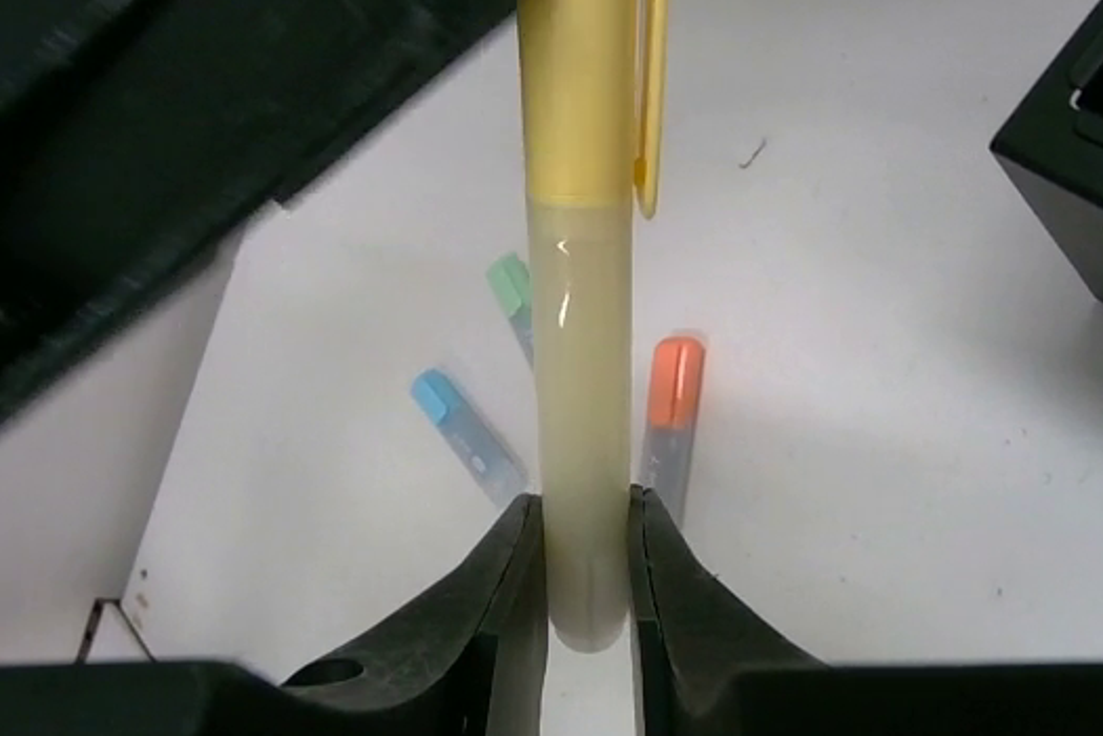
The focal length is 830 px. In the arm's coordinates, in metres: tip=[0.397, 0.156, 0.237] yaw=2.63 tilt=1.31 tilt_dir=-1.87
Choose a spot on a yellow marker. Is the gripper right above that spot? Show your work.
Yellow marker: at (591, 127)
Going straight down, the gripper lands at: (974, 608)
Error right in the image ≈ 0.042 m, ignoring height (the point only appears left of the landing spot because of the viewpoint)
Error up in the image ≈ 0.031 m
Image right, in the arm's axes = (cos(yaw), sin(yaw)) = (cos(2.63), sin(2.63)) = (-0.872, 0.490)
Image up, in the arm's axes = (-sin(yaw), cos(yaw)) = (-0.490, -0.872)
Move = error right × image right + error up × image up = 0.042 × (-0.872, 0.490) + 0.031 × (-0.490, -0.872) = (-0.052, -0.006) m
New position = tip + move = (0.397, 0.156) + (-0.052, -0.006) = (0.345, 0.150) m
Length of the move = √((-0.052)² + (-0.006)²) = 0.052 m
Lined up (within 0.02 m)? 0.052 ≥ 0.02, so no
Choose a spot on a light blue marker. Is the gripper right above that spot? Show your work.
Light blue marker: at (465, 432)
Going straight down, the gripper lands at: (974, 608)
Error right in the image ≈ -0.271 m
Error up in the image ≈ 0.124 m
Image right, in the arm's axes = (cos(yaw), sin(yaw)) = (cos(2.63), sin(2.63)) = (-0.872, 0.490)
Image up, in the arm's axes = (-sin(yaw), cos(yaw)) = (-0.490, -0.872)
Move = error right × image right + error up × image up = -0.271 × (-0.872, 0.490) + 0.124 × (-0.490, -0.872) = (0.176, -0.241) m
New position = tip + move = (0.397, 0.156) + (0.176, -0.241) = (0.573, -0.085) m
Length of the move = √(0.176² + (-0.241)²) = 0.298 m
Lined up (within 0.02 m)? 0.298 ≥ 0.02, so no
